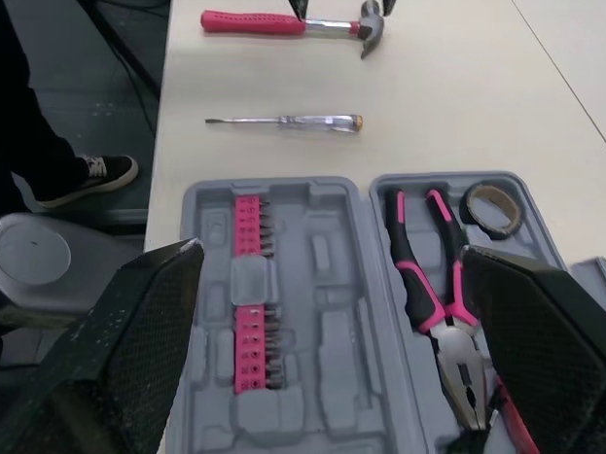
- pixel (376, 256) distance from viewpoint: 239 mm
- 3D distance between pixel (376, 256) and pixel (175, 210): 144 mm
- which nearer pixel (179, 152) vs pixel (401, 292): pixel (401, 292)
- pixel (484, 308) or pixel (451, 312) in front: pixel (484, 308)
- line length pixel (451, 312) to pixel (221, 52): 310 mm
- pixel (221, 52) z-depth: 367 mm
- depth at pixel (175, 210): 272 mm
